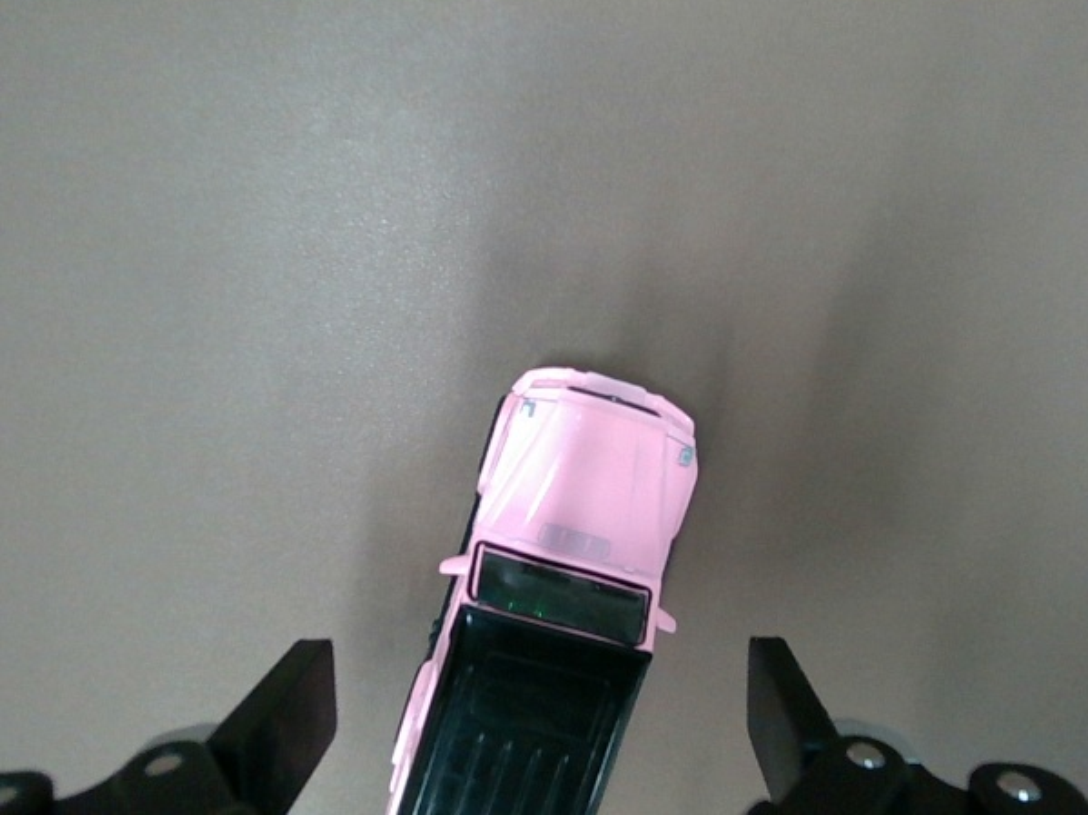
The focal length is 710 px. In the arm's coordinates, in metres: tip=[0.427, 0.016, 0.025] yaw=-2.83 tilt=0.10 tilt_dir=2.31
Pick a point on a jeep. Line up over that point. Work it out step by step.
Jeep: at (582, 525)
Where the gripper would land: (542, 653)
Gap right in the picture ≈ 0.010 m
Gap up in the picture ≈ 0.029 m
Picture right, in the arm's axes = (cos(yaw), sin(yaw)) = (cos(-2.83), sin(-2.83)) = (-0.952, -0.307)
Picture up, in the arm's axes = (-sin(yaw), cos(yaw)) = (0.307, -0.952)
Move = gap right × picture right + gap up × picture up = 0.010 × (-0.952, -0.307) + 0.029 × (0.307, -0.952) = (-0.001, -0.031) m
Target = tip + move = (0.427, 0.016) + (-0.001, -0.031) = (0.426, -0.015) m
Length of the move = √((-0.001)² + (-0.031)²) = 0.031 m
Lined up before moving (within 0.02 m)? 0.031 ≥ 0.02, so no
